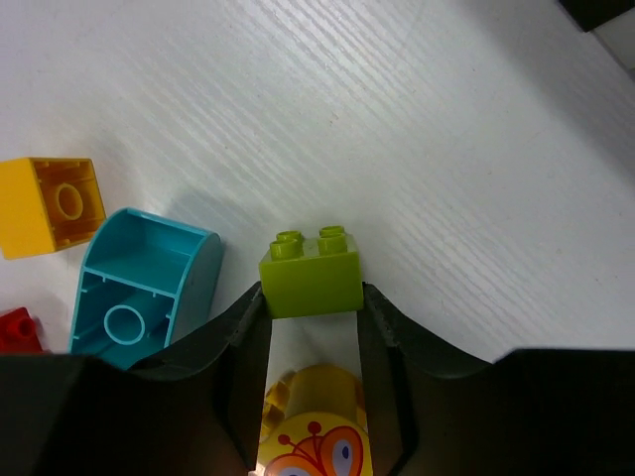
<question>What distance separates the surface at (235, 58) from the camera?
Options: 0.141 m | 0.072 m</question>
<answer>0.141 m</answer>
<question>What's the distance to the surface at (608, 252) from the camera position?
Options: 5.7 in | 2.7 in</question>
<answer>5.7 in</answer>
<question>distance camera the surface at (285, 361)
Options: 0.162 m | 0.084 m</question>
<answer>0.162 m</answer>
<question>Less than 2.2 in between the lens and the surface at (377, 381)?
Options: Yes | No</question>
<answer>No</answer>
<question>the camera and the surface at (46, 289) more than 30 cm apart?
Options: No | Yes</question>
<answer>No</answer>
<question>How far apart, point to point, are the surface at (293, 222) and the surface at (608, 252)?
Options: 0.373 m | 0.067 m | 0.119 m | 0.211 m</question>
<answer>0.119 m</answer>
